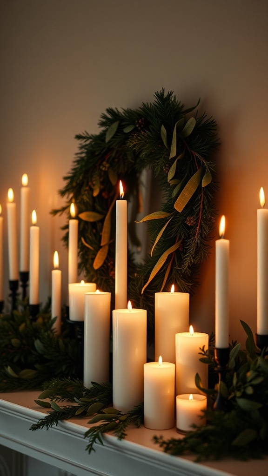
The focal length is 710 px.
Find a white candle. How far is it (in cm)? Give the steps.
Location: (222, 289)
Edges: (222, 347), (224, 215)
Apparent span = sqrt((224 - 222)^2 + (347 - 215)^2) = 132 px
Actual span ≈ 22.1 cm
Depth = focal length * actual span / apparent span = 710 * 22.1 / 132 = 118.9 cm
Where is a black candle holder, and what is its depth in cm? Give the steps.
Location: (222, 374)
Edges: (219, 410), (222, 348)
Apparent span = sqrt((222 - 219)^2 + (410 - 348)^2) = 62 px
Actual span ≈ 10.3 cm
Depth = focal length * actual span / apparent span = 710 * 10.3 / 62 = 118.0 cm
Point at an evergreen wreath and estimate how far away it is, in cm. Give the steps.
Location: (179, 185)
Edges: (135, 305), (156, 92)
Apparent span = sqrt((156 - 135)^2 + (305 - 92)^2) = 214 px
Actual span ≈ 43.6 cm
Depth = focal length * actual span / apparent span = 710 * 43.6 / 214 = 144.7 cm
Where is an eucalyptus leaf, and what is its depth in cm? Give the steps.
Location: (188, 191)
Edges: (177, 210), (202, 167)
Apparent span = sqrt((202 - 177)^2 + (210 - 167)^2) = 50 px
Actual span ≈ 9.4 cm
Depth = focal length * actual span / apparent span = 710 * 9.4 / 50 = 133.5 cm
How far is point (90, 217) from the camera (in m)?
1.600
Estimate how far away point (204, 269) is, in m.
1.433
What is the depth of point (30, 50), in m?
1.880
